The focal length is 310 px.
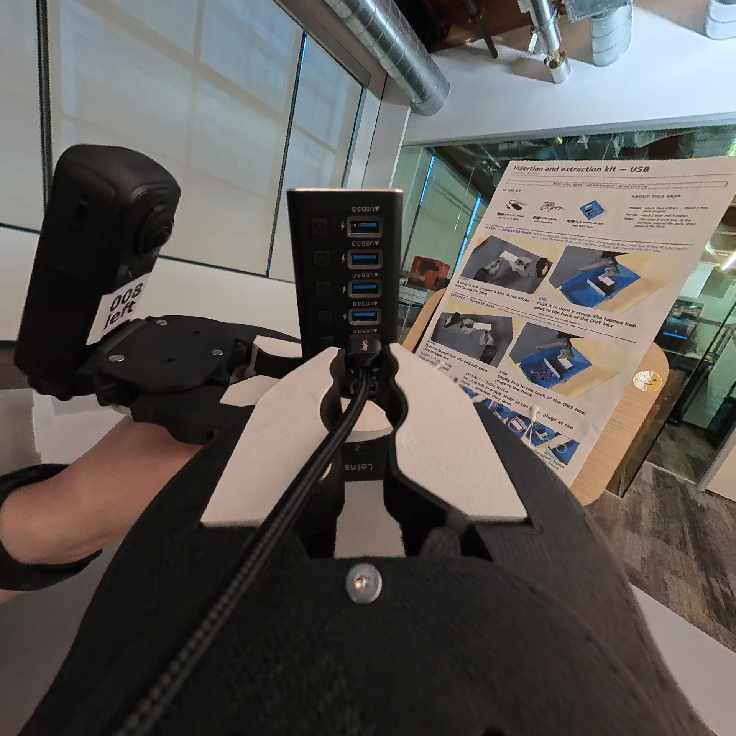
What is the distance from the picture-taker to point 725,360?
4572 mm

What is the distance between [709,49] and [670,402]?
6.892ft

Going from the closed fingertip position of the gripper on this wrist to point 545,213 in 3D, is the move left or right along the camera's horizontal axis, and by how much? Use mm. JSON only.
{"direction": "right", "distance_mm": 268}

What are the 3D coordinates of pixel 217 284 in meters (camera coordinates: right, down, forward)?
(-1.353, -0.749, 2.776)

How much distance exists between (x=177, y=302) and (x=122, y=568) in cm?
304.0

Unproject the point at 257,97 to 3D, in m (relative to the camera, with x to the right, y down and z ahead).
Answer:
(-0.904, -2.210, 2.523)

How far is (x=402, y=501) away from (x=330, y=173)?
3.78 meters

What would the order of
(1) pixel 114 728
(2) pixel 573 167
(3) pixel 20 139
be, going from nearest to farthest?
(1) pixel 114 728, (2) pixel 573 167, (3) pixel 20 139

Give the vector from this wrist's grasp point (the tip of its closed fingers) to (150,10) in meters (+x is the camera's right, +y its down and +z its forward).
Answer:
(-1.376, -2.254, 1.806)

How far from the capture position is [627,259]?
39.1cm

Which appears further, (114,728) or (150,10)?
(150,10)

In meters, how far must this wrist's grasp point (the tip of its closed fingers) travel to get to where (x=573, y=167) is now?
0.52

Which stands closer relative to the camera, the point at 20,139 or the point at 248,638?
the point at 248,638

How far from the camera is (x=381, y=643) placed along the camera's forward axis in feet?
0.14

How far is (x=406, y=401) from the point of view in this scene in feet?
0.31

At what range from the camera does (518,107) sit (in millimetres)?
2483

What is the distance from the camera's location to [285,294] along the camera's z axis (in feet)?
10.84

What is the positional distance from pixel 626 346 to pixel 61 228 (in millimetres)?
495

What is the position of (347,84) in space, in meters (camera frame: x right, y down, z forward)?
(-0.195, -2.749, 2.999)

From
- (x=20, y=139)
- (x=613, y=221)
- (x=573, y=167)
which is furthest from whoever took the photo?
(x=20, y=139)

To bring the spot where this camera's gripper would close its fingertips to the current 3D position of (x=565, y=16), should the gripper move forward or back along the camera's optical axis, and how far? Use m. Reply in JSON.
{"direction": "forward", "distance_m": 2.125}

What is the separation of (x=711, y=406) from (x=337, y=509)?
6.95 meters

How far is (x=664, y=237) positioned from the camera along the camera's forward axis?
0.37 meters

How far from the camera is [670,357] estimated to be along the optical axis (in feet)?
16.16

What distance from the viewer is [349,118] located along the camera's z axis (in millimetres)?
3135

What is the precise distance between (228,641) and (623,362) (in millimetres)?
463

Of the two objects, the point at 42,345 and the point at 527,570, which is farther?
the point at 42,345
